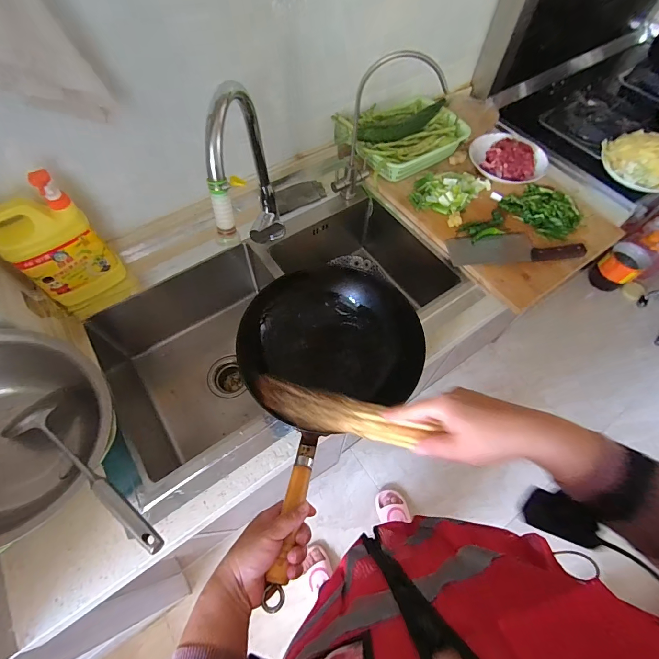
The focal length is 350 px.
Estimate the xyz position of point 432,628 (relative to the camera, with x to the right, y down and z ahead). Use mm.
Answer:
(80, 233, 270)

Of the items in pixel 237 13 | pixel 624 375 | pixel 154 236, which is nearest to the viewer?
pixel 237 13

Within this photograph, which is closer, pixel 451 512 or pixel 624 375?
pixel 451 512

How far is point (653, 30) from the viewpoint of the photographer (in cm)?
120.0

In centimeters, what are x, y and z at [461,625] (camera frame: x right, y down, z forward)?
(10.0, 22.4, 26.3)

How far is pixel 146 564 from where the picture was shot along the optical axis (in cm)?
52.6

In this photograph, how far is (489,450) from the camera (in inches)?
12.49

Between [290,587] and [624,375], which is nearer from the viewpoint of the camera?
[290,587]

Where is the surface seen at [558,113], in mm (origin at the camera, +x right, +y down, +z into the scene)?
(661, -624, 1004)

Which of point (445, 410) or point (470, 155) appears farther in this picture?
point (470, 155)

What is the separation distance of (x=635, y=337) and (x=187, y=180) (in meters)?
1.824

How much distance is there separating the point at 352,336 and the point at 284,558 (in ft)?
1.265

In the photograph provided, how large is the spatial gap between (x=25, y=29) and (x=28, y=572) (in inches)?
28.84

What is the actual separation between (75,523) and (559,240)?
1075mm

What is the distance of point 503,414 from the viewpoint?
0.330 m

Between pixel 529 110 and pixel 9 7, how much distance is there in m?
1.213

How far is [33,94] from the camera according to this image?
0.474m

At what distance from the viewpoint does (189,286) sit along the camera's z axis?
1.002 m

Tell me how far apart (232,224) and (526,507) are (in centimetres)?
52.8

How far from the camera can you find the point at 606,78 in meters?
1.264

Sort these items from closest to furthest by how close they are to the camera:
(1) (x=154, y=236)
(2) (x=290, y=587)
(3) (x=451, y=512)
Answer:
(1) (x=154, y=236) → (2) (x=290, y=587) → (3) (x=451, y=512)

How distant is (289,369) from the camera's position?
2.182 ft

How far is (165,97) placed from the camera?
65.8 cm
